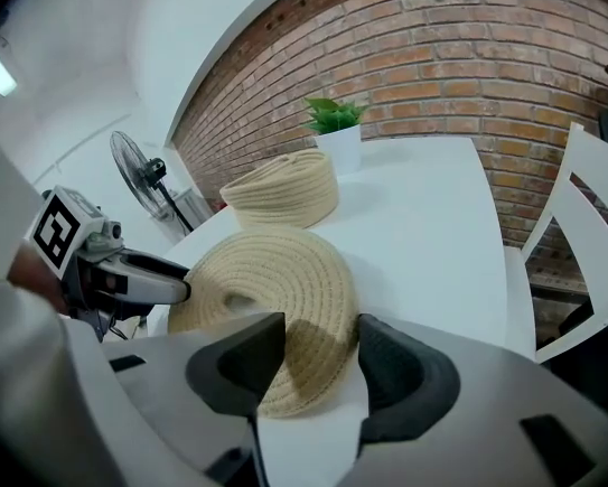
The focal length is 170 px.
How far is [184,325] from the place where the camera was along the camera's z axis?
15.1 cm

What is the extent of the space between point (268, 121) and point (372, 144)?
620 millimetres

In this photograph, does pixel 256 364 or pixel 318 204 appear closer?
pixel 256 364

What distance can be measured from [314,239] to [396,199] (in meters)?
0.174

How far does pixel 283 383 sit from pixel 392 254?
0.149 meters

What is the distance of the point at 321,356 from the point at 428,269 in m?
0.121

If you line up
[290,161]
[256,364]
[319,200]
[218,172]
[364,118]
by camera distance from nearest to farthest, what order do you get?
[256,364] → [319,200] → [290,161] → [364,118] → [218,172]

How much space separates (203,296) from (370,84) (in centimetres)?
73.2

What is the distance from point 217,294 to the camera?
155mm

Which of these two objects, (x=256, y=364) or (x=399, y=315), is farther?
(x=399, y=315)

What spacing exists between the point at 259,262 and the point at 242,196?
0.141 metres

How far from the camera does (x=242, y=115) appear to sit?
87.2 cm

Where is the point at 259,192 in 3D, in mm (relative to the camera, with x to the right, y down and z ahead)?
(-62, -70, 224)

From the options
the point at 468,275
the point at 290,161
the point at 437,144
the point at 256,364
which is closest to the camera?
the point at 256,364

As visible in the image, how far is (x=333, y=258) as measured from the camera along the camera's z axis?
121 mm

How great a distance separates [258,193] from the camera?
0.226 meters

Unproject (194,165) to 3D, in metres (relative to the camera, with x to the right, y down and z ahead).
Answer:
(-1.435, -0.982, 1.882)

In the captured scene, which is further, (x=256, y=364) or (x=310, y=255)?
(x=310, y=255)

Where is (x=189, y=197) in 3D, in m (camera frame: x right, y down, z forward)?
(-1.376, -0.528, 1.809)

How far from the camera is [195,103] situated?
1044 mm

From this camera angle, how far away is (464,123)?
319 mm

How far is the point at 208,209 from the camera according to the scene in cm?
261.9

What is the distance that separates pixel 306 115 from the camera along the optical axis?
0.653 meters
